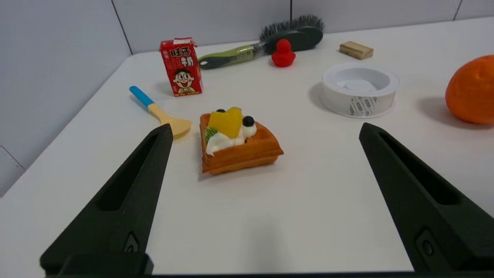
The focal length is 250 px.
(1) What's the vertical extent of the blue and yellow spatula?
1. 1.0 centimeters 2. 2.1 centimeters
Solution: 2.
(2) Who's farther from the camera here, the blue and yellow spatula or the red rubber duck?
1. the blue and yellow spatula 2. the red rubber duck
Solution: 2.
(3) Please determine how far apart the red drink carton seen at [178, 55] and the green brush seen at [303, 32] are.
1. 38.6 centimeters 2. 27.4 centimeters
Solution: 2.
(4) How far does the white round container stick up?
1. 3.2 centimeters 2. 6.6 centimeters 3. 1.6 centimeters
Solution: 1.
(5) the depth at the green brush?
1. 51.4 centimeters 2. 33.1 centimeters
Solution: 1.
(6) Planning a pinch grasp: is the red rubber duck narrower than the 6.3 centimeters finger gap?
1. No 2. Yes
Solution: 2.
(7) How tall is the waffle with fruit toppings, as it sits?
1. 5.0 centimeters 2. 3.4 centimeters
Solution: 2.
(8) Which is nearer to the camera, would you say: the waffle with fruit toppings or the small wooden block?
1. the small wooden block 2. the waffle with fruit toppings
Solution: 2.
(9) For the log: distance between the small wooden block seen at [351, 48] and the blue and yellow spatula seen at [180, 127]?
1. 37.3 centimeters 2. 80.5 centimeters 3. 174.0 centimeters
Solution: 1.
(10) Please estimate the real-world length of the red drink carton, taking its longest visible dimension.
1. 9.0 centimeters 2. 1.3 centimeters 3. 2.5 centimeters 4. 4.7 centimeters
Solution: 1.
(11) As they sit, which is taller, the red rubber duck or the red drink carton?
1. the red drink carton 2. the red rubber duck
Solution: 1.
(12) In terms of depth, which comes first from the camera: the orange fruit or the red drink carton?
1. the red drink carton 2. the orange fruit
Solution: 2.
